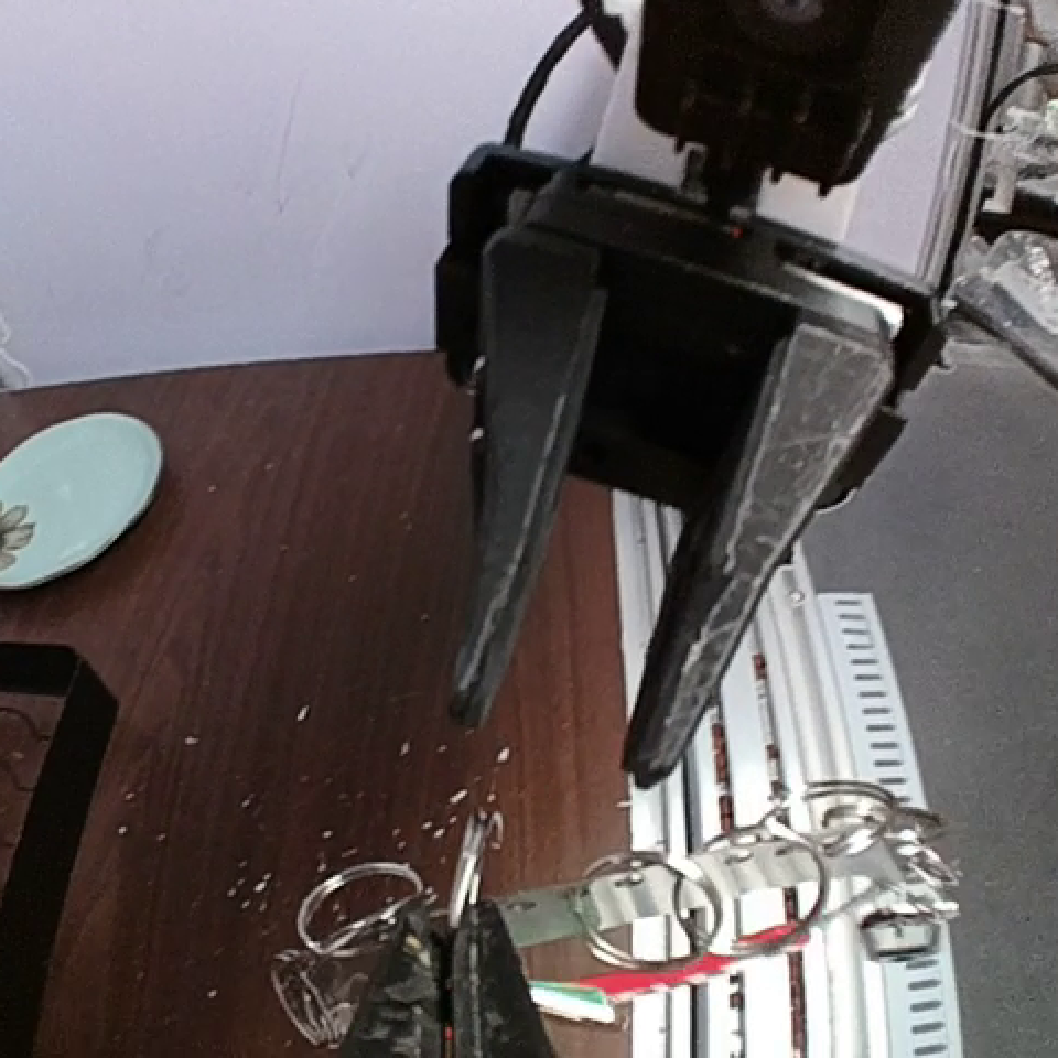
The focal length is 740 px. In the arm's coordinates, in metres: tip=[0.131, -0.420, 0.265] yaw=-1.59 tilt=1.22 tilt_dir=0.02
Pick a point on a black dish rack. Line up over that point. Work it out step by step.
Black dish rack: at (3, 737)
Spot straight below the gripper: below the image
Gap right in the image ≈ -0.304 m
Gap up in the image ≈ 0.165 m
Image right, in the arm's axes = (cos(yaw), sin(yaw)) = (cos(-1.59), sin(-1.59)) = (-0.019, -1.000)
Image up, in the arm's axes = (-sin(yaw), cos(yaw)) = (1.000, -0.019)
Move = gap right × image right + gap up × image up = -0.304 × (-0.019, -1.000) + 0.165 × (1.000, -0.019) = (0.171, 0.301) m
Target = tip + move = (0.131, -0.420) + (0.171, 0.301) = (0.302, -0.119) m
Length of the move = √(0.171² + 0.301²) = 0.346 m
Lined up to begin with (within 0.02 m)? 0.346 ≥ 0.02, so no
